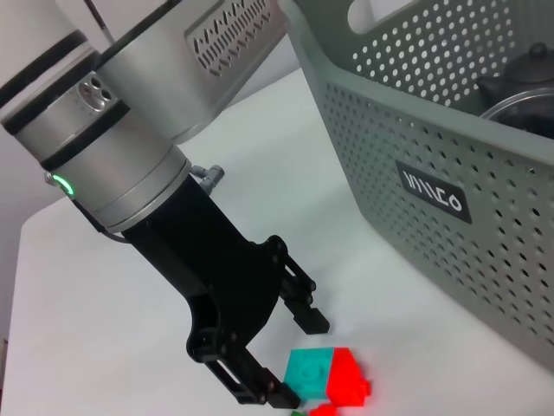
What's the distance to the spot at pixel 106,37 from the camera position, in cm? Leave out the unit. 68.4
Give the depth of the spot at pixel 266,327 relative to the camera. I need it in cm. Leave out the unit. 38.5
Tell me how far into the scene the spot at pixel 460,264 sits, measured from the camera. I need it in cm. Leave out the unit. 28.8
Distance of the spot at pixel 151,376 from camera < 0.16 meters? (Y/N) N.
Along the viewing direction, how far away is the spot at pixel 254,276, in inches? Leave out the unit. 11.1
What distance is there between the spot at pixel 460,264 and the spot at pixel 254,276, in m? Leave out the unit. 0.112
